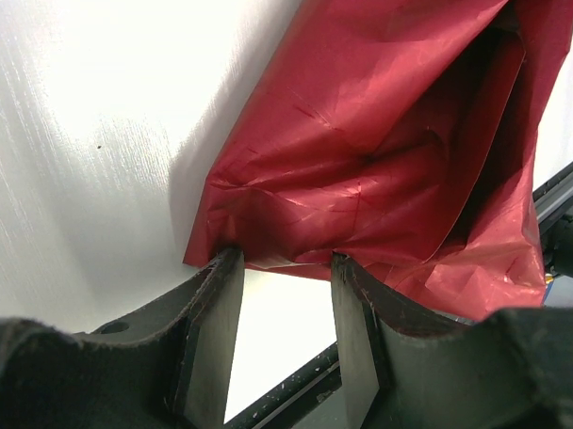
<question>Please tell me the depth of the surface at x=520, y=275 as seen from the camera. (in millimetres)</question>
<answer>144 millimetres</answer>
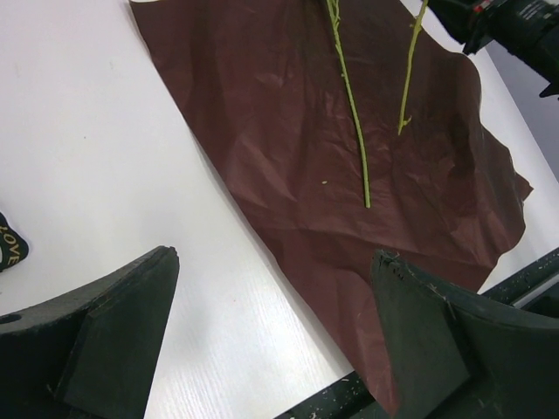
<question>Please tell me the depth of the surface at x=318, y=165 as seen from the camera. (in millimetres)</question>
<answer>440 millimetres</answer>
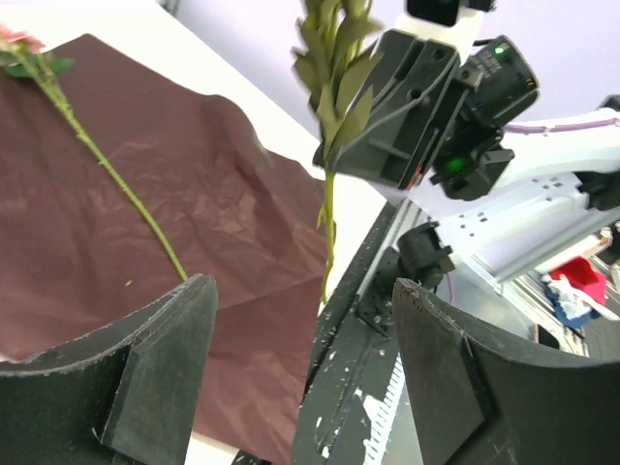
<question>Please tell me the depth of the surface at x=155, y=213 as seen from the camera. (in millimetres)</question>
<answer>513 millimetres</answer>
